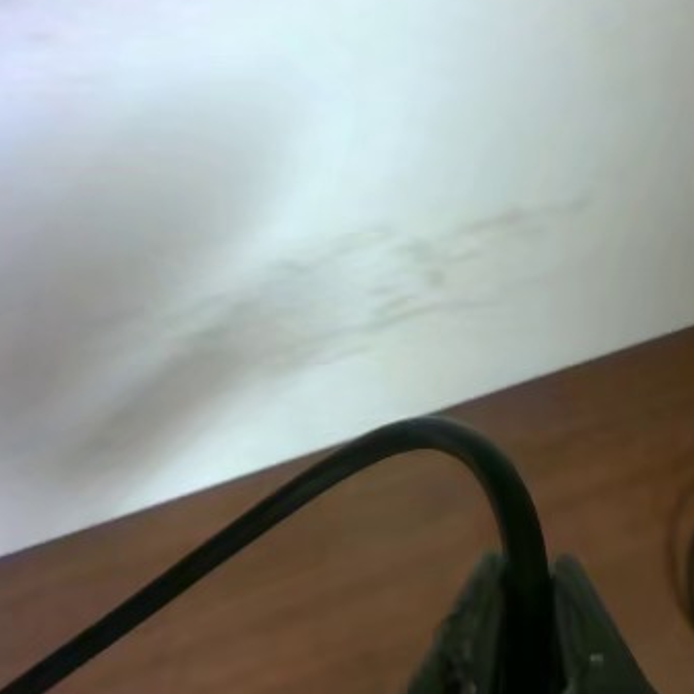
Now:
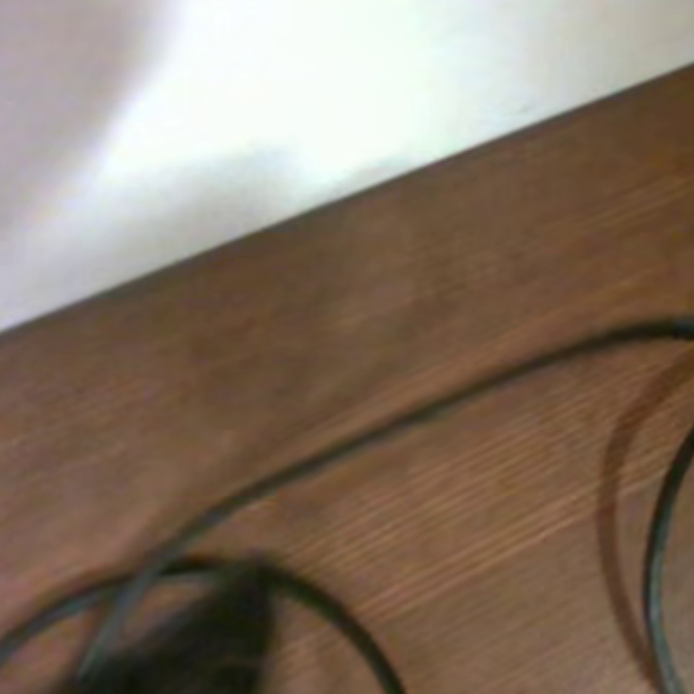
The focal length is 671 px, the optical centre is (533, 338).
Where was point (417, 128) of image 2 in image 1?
[597, 342]
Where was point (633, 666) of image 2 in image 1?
[692, 616]
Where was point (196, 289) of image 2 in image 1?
[486, 412]
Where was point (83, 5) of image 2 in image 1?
[495, 307]
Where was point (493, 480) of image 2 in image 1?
[625, 516]
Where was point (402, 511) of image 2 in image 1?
[579, 526]
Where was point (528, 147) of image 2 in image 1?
[651, 351]
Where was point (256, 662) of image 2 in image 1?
on the gripper
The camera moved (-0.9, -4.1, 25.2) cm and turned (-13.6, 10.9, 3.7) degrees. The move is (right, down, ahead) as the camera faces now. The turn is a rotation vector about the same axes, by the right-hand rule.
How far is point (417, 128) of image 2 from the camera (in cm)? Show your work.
Match in image 1: (597, 342)
Lens distortion: small
With the camera's turn undone = (597, 342) rotated by (13.6, -10.9, -3.7) degrees = (463, 179)
Shift in y = 179 − 128 = 51 px
Pixels from centre = 179 − 338 = -159 px
Depth = (focal length × move down − pixels from centre × move ahead) ÷ shift = (671 × (-4.1) − (-159) × 25.2) ÷ 51 = (-2751.1 − (-4006.8)) ÷ 51 = 1255.7 ÷ 51 = 24.6 cm
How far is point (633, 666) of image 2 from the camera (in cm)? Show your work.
Match in image 1: (692, 616)
Lens distortion: small
With the camera's turn undone = (692, 616) rotated by (13.6, -10.9, -3.7) degrees = (566, 432)
Shift in y = 432 − 666 = -234 px
Pixels from centre = 432 − 338 = 94 px
Depth = (focal length × move down − pixels from centre × move ahead) ÷ shift = (671 × (-4.1) − 94 × 25.2) ÷ (-234) = (-2751.1 − 2368.8) ÷ (-234) = -5119.9 ÷ (-234) = 21.9 cm
